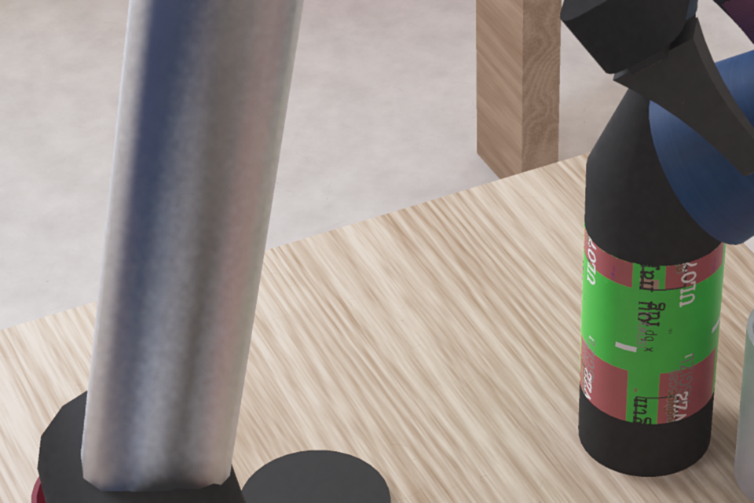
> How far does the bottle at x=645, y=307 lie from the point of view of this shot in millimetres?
1178 mm
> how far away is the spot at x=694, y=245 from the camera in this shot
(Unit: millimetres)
1156 mm
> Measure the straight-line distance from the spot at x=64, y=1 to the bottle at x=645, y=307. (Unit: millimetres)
2119 mm
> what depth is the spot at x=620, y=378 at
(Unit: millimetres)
1213 mm
